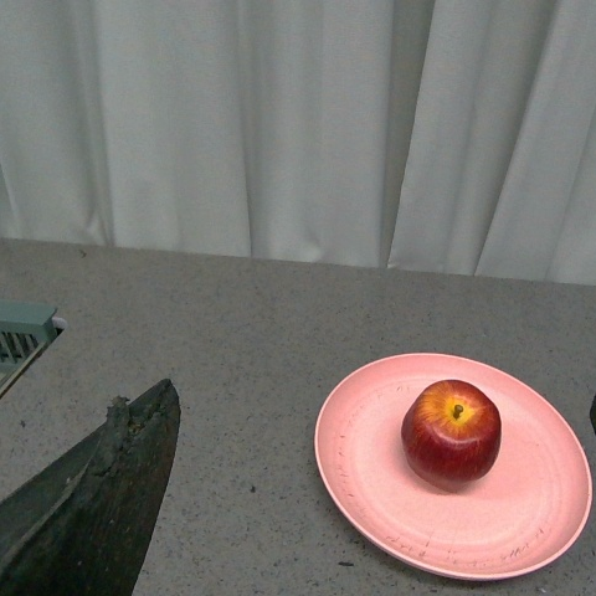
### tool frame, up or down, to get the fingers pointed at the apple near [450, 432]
down

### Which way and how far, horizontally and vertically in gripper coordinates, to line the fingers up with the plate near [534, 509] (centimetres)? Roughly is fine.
right: 15; down: 27

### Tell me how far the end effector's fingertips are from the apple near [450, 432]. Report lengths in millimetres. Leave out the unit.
291

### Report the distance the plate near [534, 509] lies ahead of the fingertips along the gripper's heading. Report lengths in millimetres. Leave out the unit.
180

